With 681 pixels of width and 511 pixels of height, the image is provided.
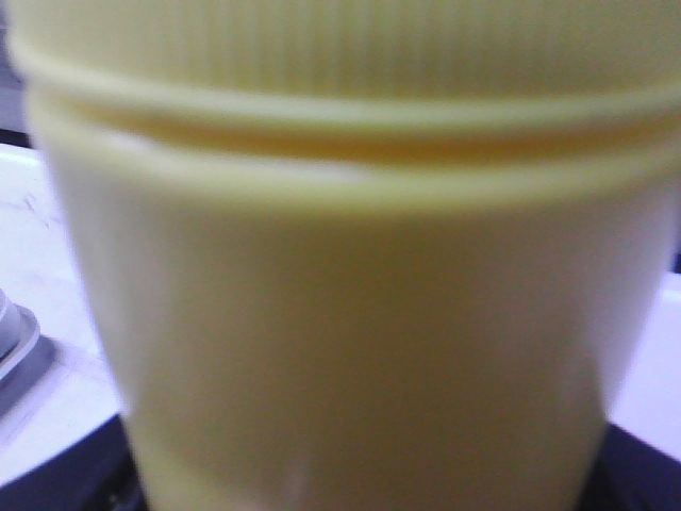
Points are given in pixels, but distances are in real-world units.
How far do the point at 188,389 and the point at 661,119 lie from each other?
0.219 meters

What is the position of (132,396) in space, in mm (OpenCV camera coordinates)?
(-43, 32, 112)

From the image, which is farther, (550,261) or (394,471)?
(550,261)

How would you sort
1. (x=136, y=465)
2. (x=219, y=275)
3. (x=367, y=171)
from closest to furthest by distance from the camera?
(x=136, y=465), (x=219, y=275), (x=367, y=171)

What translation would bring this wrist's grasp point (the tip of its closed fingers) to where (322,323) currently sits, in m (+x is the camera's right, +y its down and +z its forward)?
(-0.006, -0.016, -0.010)

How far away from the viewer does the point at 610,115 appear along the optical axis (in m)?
0.207

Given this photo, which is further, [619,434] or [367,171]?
[367,171]

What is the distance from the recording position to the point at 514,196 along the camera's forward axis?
0.157 metres

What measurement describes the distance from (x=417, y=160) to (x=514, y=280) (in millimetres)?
49

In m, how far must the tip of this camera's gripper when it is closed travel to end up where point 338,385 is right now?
0.020

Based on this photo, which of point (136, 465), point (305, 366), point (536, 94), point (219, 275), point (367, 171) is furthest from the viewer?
point (536, 94)

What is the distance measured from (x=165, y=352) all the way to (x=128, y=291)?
36mm

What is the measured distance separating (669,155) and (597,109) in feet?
0.185

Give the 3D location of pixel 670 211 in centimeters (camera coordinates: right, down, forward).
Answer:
(14.7, -1.4, 23.3)

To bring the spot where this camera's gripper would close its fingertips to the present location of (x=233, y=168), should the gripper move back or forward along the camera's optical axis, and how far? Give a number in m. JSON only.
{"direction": "forward", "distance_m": 0.034}

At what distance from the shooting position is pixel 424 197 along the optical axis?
0.446 ft

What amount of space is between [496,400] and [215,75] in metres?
0.135

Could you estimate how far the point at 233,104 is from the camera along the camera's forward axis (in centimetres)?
16.9

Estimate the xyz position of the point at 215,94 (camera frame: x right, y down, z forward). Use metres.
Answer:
(-0.040, -0.048, 0.171)

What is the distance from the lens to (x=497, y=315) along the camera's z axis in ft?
0.393

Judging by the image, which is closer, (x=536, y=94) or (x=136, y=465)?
(x=136, y=465)

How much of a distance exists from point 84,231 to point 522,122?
16.0 cm

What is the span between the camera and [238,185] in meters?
0.142

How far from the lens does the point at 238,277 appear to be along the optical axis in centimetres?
11.9

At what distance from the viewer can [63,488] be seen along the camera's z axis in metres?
0.063

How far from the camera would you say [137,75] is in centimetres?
18.3

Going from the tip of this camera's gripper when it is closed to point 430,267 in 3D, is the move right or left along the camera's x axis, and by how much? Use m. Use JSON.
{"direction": "right", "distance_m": 0.018}
